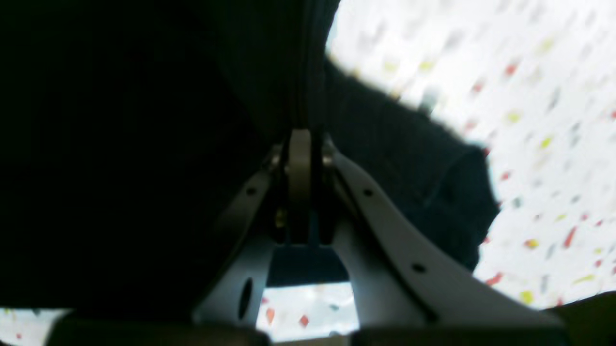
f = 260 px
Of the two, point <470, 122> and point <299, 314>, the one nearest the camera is point <470, 122>.
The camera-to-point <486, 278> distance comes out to 8 inches.
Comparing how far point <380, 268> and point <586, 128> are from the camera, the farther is point <586, 128>.
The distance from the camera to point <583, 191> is 8 inches.
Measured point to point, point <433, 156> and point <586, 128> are 5 inches apart.
